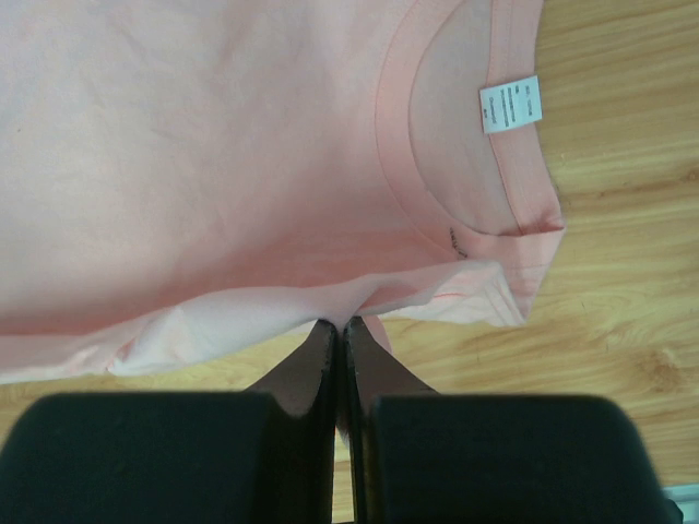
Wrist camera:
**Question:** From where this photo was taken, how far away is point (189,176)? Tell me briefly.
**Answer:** The range from the camera to point (189,176) is 268 mm.

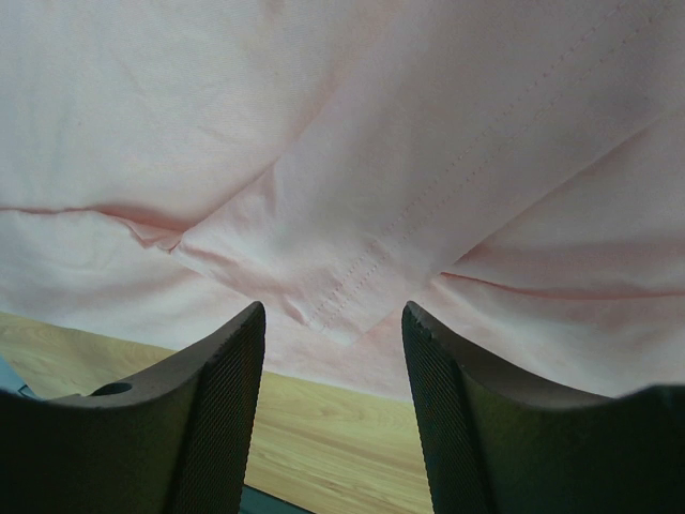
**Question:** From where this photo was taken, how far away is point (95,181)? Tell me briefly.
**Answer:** The range from the camera to point (95,181) is 241 mm.

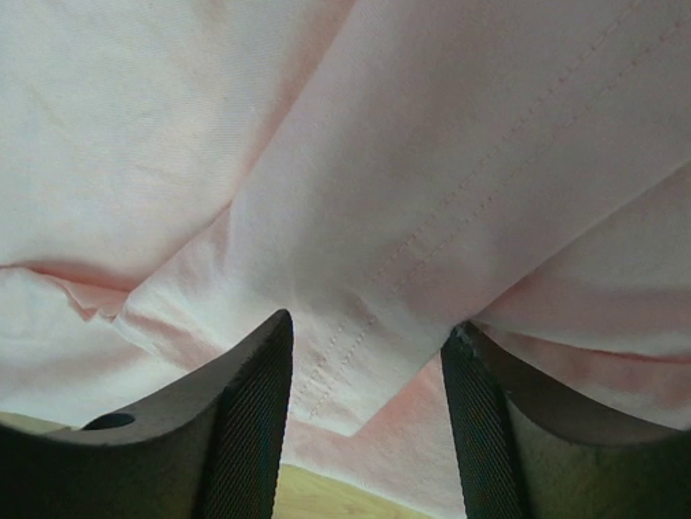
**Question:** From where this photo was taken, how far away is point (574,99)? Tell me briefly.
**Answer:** The range from the camera to point (574,99) is 100 mm.

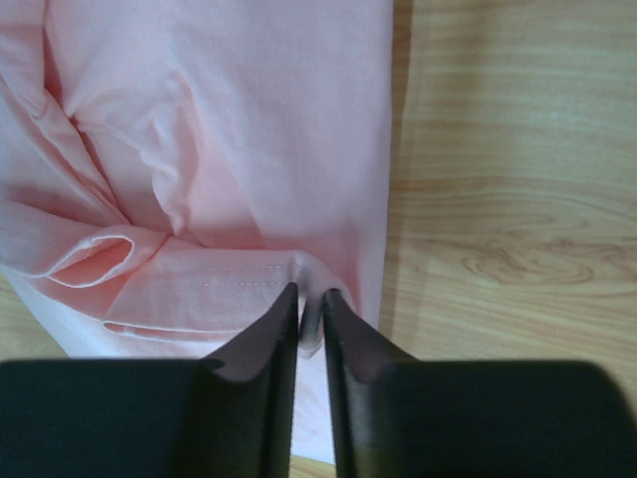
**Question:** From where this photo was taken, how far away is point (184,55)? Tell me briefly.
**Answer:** The range from the camera to point (184,55) is 138 mm.

